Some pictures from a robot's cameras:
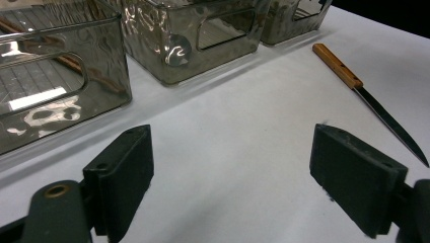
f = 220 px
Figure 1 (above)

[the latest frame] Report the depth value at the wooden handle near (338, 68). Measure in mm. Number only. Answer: 275
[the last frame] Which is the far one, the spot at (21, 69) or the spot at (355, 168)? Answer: spot at (21, 69)
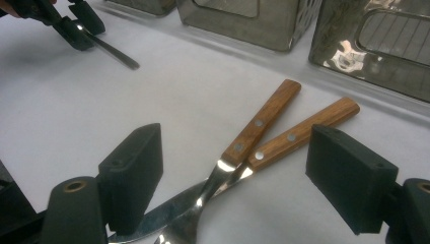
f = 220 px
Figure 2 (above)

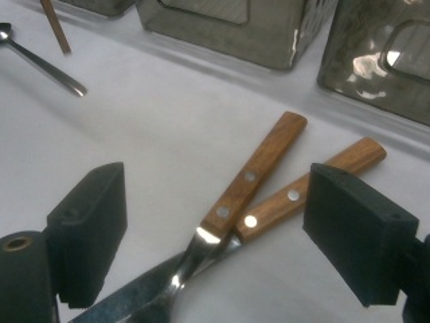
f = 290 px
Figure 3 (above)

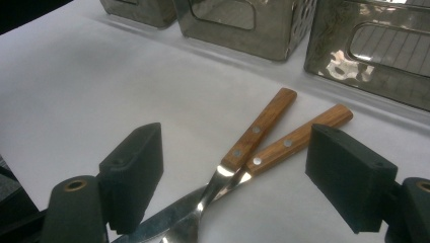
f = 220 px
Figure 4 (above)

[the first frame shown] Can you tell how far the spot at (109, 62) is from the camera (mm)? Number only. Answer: 160
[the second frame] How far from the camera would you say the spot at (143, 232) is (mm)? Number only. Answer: 141
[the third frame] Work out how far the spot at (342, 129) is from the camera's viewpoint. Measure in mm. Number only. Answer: 195
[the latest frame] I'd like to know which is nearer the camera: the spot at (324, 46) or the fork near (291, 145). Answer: fork near (291, 145)
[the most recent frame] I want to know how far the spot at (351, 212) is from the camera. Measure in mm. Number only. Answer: 73
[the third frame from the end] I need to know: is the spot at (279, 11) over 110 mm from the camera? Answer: Yep
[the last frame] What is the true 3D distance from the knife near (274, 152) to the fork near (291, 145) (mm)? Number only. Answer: 14
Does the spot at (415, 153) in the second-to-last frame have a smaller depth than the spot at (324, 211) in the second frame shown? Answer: Nope
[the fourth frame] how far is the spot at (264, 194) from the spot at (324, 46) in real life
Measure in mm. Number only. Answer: 137
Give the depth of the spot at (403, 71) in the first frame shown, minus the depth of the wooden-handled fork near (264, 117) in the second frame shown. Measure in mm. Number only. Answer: 154
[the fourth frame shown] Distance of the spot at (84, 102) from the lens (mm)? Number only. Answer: 245
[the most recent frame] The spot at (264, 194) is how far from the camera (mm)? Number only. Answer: 156
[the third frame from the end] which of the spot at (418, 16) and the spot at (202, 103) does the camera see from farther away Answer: spot at (202, 103)
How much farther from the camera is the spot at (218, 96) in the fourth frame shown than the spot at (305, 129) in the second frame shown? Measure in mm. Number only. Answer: 61
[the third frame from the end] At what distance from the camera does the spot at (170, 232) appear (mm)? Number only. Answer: 139
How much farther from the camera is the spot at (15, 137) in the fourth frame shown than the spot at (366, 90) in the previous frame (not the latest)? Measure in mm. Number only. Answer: 32
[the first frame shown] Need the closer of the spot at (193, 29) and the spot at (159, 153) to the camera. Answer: spot at (159, 153)
